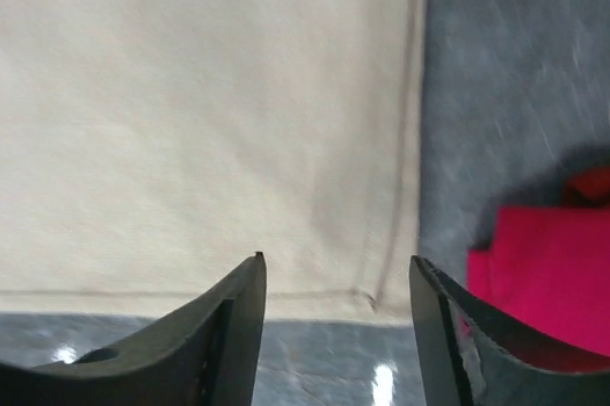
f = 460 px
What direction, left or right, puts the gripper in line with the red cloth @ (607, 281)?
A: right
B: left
A
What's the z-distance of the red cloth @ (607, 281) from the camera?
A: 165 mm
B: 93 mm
A
